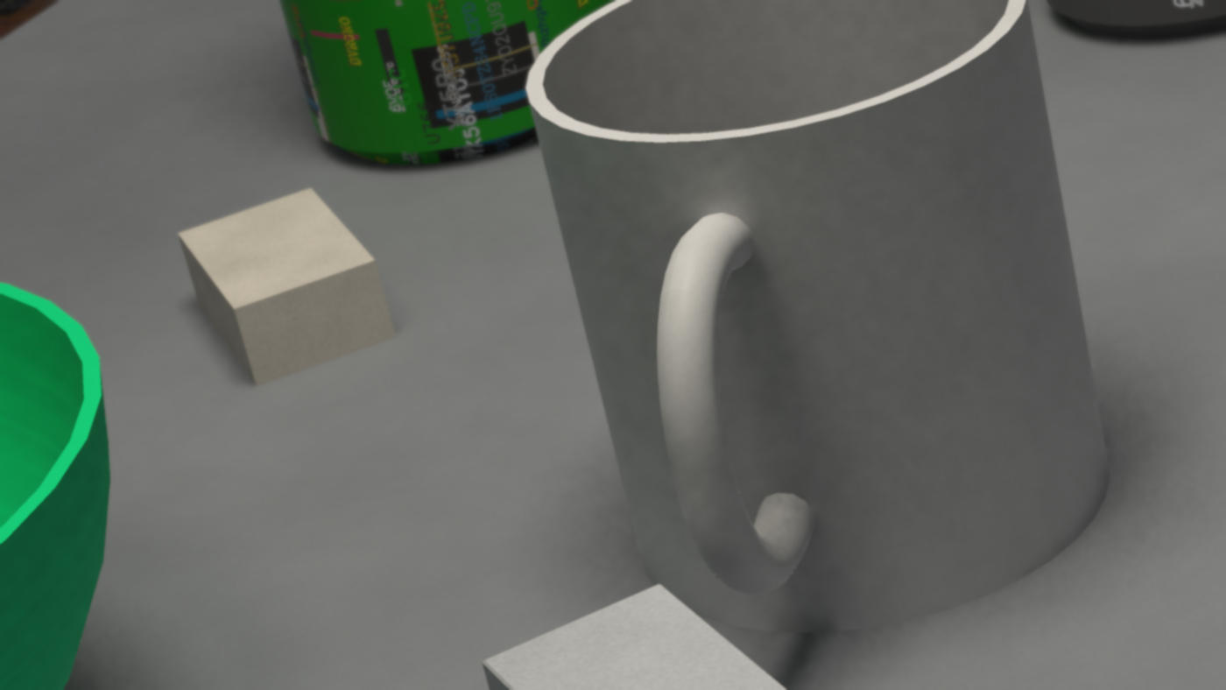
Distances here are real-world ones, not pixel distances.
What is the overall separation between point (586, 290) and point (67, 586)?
107 millimetres

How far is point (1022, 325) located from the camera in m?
0.575

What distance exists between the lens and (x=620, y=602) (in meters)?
0.540

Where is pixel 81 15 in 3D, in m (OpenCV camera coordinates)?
(-0.159, -0.099, 0.999)

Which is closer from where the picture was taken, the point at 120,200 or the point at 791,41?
the point at 791,41

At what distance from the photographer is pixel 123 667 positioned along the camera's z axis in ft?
2.069

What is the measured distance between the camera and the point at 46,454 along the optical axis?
1.996 feet

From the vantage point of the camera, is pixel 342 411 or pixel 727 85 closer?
pixel 727 85

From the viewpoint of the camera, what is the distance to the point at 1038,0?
0.839 m

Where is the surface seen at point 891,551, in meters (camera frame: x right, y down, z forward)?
(0.048, 0.036, 0.578)

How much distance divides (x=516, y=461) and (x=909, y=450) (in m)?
0.124

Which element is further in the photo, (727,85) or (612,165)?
(727,85)

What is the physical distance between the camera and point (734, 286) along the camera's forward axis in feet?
1.834

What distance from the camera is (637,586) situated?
616mm

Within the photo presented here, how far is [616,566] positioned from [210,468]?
11.4cm

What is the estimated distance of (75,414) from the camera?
1.949ft

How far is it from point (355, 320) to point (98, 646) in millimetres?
121

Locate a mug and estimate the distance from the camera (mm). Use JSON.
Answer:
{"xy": [826, 299], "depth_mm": 558}
